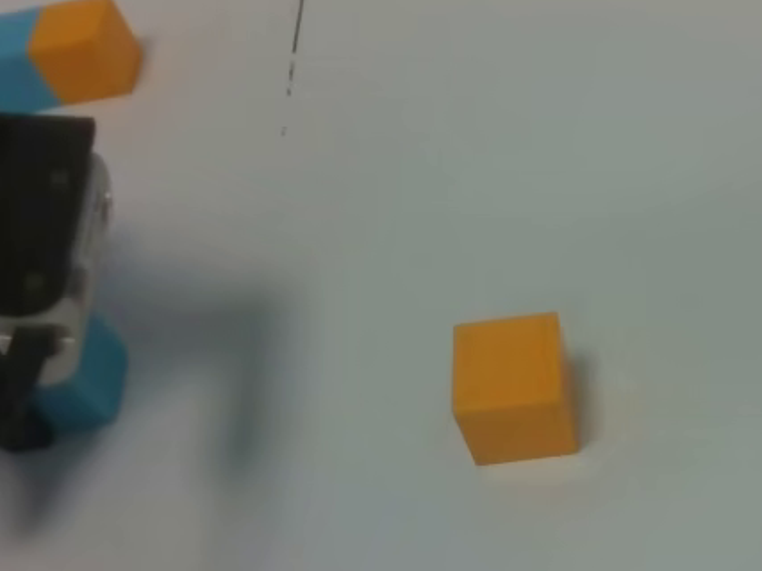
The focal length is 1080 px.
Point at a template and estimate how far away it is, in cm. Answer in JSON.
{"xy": [50, 49], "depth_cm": 48.3}
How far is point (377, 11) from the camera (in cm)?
53.1
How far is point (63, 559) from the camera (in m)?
0.354
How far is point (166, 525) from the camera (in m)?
0.358
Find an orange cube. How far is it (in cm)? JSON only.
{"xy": [516, 388], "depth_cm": 33.2}
